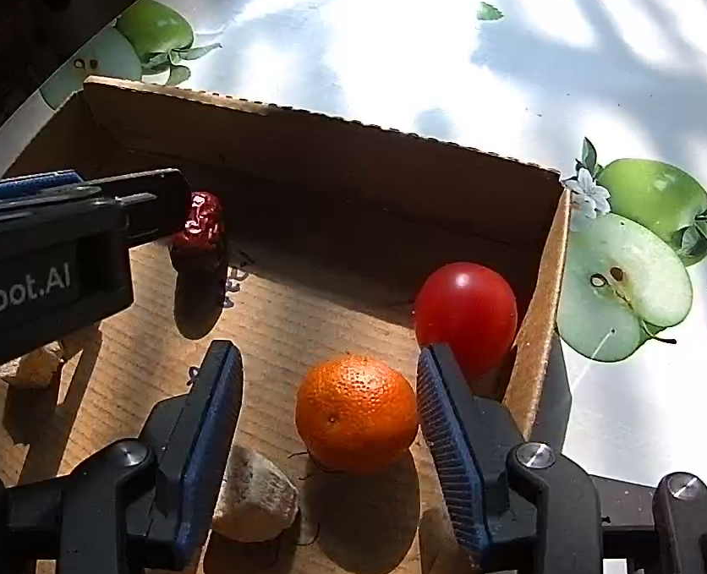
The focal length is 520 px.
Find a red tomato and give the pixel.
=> <466, 314>
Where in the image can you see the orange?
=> <356, 413>
